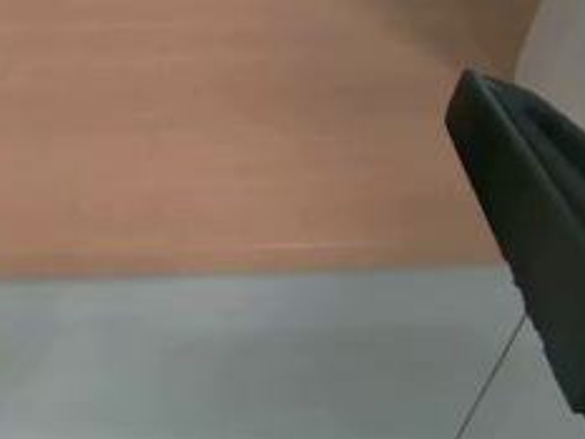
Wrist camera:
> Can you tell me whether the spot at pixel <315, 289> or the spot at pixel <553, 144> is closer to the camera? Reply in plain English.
The spot at pixel <553, 144> is nearer.
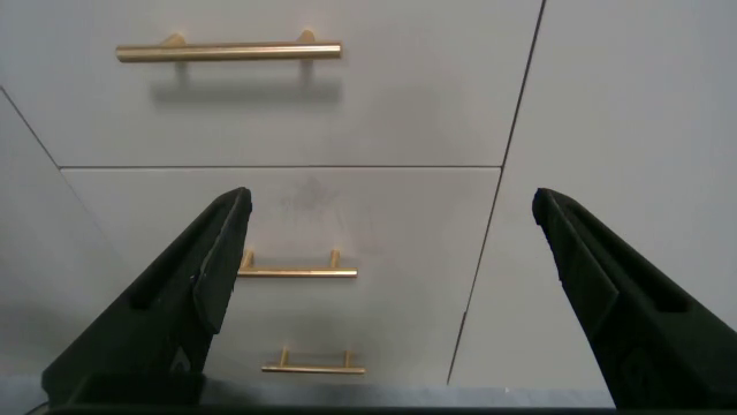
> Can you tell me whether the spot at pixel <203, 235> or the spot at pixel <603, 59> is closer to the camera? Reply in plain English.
The spot at pixel <203, 235> is nearer.
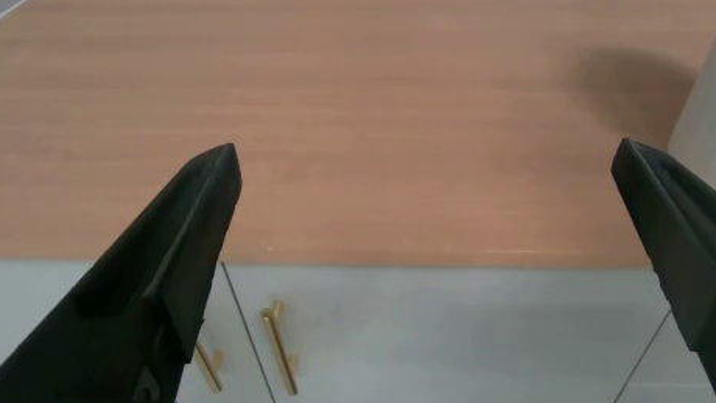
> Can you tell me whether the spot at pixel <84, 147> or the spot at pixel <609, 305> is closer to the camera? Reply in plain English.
The spot at pixel <609, 305> is nearer.
